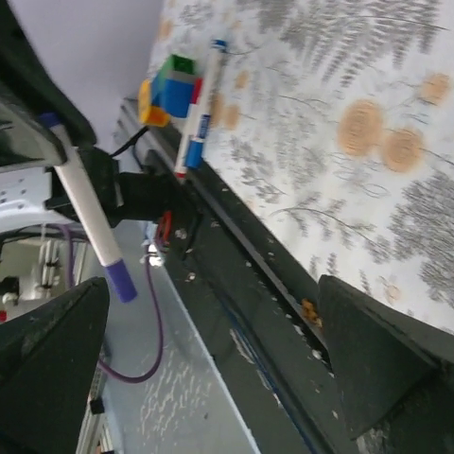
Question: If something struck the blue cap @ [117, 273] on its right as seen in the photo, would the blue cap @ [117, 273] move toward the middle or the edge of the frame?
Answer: The edge

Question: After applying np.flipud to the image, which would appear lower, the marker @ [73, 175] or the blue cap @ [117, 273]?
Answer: The marker

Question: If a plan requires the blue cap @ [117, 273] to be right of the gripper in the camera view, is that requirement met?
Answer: No

